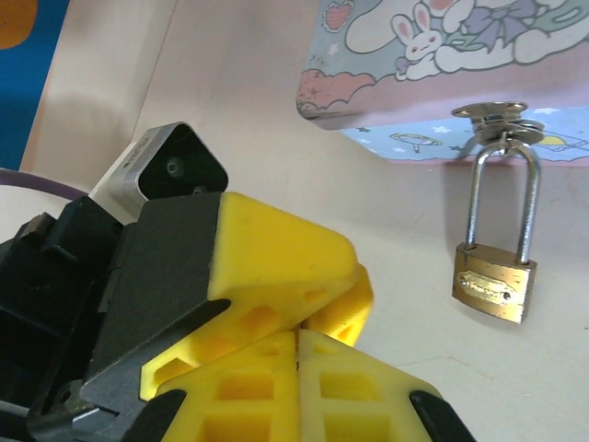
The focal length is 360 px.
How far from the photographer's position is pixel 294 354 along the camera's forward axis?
7.7 centimetres

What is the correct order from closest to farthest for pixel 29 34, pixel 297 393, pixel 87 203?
pixel 297 393, pixel 87 203, pixel 29 34

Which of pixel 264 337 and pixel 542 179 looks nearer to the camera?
pixel 264 337

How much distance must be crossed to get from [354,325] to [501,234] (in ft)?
0.34

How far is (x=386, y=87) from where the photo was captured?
0.448 feet

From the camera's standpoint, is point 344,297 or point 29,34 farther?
point 29,34

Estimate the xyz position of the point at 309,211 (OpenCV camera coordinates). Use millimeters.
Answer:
(12, -7, 258)

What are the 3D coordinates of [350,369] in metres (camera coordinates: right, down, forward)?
(0.011, 0.029, 0.071)

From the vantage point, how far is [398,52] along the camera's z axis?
0.14m

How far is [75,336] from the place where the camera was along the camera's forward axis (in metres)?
0.10

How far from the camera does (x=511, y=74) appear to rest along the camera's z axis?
104 mm

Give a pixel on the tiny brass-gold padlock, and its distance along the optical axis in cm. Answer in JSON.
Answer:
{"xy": [494, 281], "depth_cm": 14.5}

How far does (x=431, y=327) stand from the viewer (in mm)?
179

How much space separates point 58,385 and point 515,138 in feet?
0.53

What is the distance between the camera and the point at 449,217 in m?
0.18

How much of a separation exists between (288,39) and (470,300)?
0.27 meters

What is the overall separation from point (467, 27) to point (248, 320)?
115 millimetres

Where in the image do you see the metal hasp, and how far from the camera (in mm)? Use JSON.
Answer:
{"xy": [497, 116], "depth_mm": 119}

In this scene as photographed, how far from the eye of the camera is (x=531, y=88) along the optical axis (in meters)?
0.10
